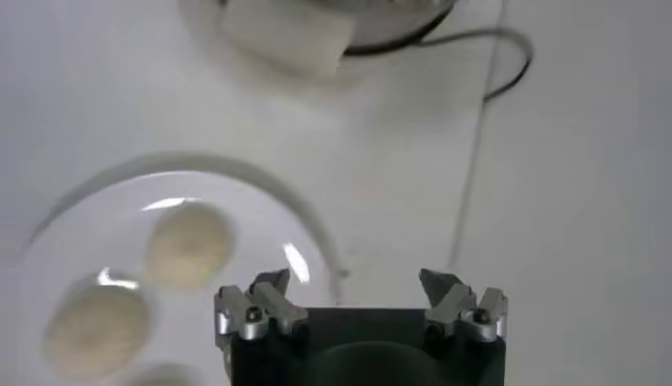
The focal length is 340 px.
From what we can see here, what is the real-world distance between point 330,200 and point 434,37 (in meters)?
0.266

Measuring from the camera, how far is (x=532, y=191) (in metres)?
0.486

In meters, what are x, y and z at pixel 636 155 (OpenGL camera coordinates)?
(0.481, 0.063, -0.552)

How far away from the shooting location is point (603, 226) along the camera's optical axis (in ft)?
1.714

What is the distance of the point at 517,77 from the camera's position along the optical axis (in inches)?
19.52

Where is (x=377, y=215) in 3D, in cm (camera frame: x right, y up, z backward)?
(4.5, -2.5, -41.5)

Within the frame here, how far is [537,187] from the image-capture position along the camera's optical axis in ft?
1.603

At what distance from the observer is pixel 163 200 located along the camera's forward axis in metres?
0.342

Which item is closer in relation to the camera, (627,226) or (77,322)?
(77,322)

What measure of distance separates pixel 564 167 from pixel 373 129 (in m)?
0.307

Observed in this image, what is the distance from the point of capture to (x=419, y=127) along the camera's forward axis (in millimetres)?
442

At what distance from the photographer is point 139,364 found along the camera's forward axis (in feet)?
1.083

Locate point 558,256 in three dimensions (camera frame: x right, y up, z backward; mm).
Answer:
(315, -89, -493)

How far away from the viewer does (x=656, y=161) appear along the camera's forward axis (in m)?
0.564

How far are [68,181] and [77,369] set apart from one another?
175 mm

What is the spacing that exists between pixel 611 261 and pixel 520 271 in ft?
0.578

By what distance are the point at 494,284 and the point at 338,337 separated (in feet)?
1.243

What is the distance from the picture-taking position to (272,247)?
0.373 metres

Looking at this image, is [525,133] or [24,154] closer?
[24,154]

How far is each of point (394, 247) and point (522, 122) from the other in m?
0.264
